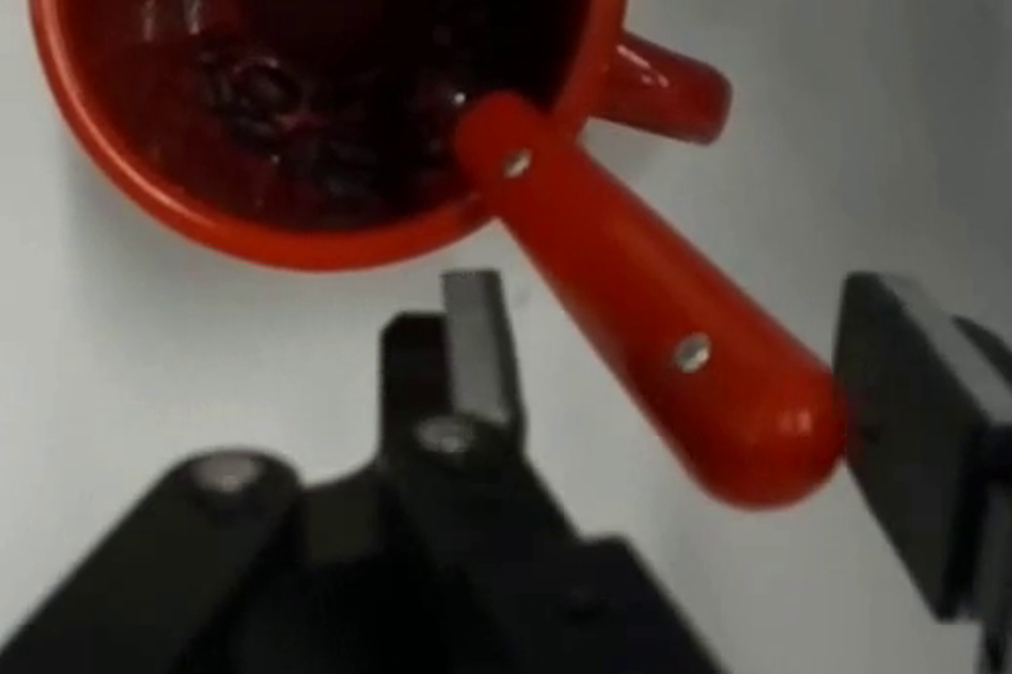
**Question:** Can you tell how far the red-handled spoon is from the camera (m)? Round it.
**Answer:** 0.15 m

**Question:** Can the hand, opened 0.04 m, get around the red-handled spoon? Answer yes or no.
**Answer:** Yes

